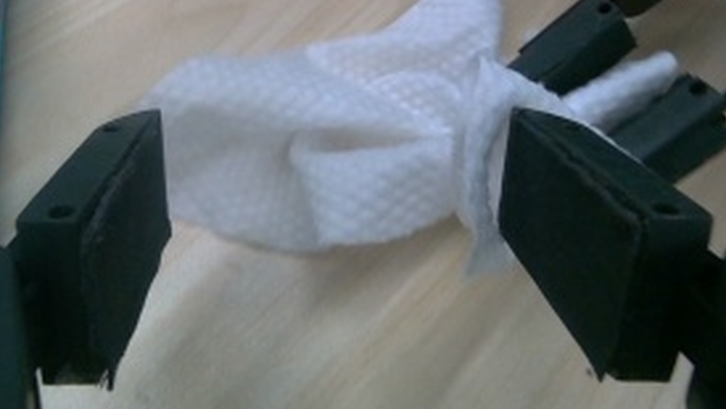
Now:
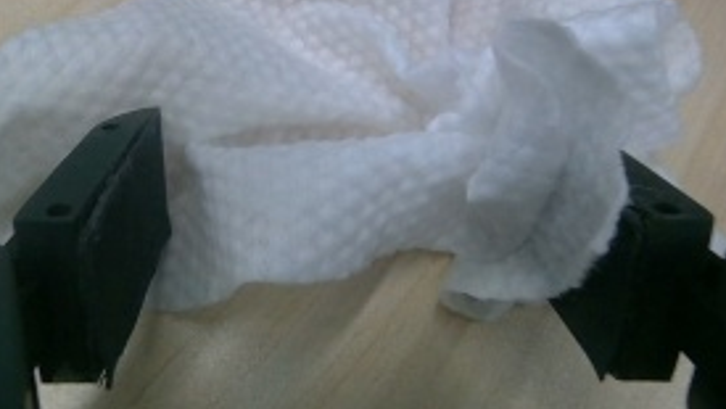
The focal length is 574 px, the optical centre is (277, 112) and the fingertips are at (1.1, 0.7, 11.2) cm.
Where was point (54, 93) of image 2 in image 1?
[218, 98]
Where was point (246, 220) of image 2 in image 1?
[316, 201]
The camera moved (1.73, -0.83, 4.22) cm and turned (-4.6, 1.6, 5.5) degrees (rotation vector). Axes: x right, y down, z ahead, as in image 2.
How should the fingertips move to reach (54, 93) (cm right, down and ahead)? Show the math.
Same point in image 1: (218, 98)
Lens distortion: small
Corrected for the turn = (218, 98) rotated by (4.6, -1.6, -5.5) degrees = (198, 58)
Shift in x = 198 - 54 = 144 px
Pixels from centre = 198 - 277 = -79 px
Depth = (focal length × move right - pixels from centre × move ahead) / shift = (574 × 1.73 - (-79) × 4.22) / 144 = (993.02 - (-333.38)) / 144 = 1326.4 / 144 = 9.2 cm
Right of the camera = (x - centre x) × depth / focal length = (54 - 277) × 9.2 / 574 = -3.6 cm
Down from the camera = (y - centre y) × depth / focal length = (93 - 112) × 9.2 / 574 = -0.3 cm
Offset = (right, down, depth) - fingertips = (-3.6, -0.3, 9.2) - (1.1, 0.7, 11.2) = (-4.7, -1.0, -2.0) cm
Between the fingers? maybe
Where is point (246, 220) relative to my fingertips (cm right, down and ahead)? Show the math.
Same point in image 1: (316, 201)
Lens distortion: small
Corrected for the turn = (316, 201) rotated by (4.6, -1.6, -5.5) degrees = (306, 151)
Shift in y = 151 - 220 = -69 px
Pixels from centre = 151 - 112 = 39 px
Depth = (focal length × move down - pixels from centre × move ahead) / shift = (574 × (-0.83) - 39 × 4.22) / (-69) = (-476.42 - 164.58) / (-69) = -641 / (-69) = 9.3 cm
Right of the camera = (x - centre x) × depth / focal length = (246 - 277) × 9.3 / 574 = -0.5 cm
Down from the camera = (y - centre y) × depth / focal length = (220 - 112) × 9.3 / 574 = 1.7 cm
Offset = (right, down, depth) - fingertips = (-0.5, 1.7, 9.3) - (1.1, 0.7, 11.2) = (-1.6, 1.0, -1.9) cm
Between the fingers? yes
